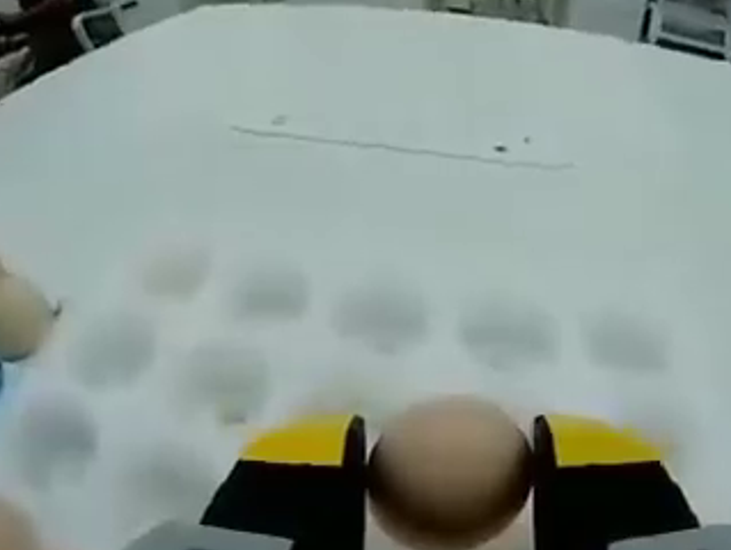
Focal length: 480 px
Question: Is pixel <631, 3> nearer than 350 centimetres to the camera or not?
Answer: Yes.

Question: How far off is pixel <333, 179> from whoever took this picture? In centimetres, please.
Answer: About 34.6 centimetres.

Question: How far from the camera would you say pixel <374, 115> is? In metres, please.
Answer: About 0.433 metres.

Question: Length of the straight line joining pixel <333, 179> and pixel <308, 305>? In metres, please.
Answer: About 0.153 metres.

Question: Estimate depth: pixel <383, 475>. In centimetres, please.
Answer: About 10.0 centimetres.

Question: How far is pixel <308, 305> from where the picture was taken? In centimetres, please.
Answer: About 21.7 centimetres.

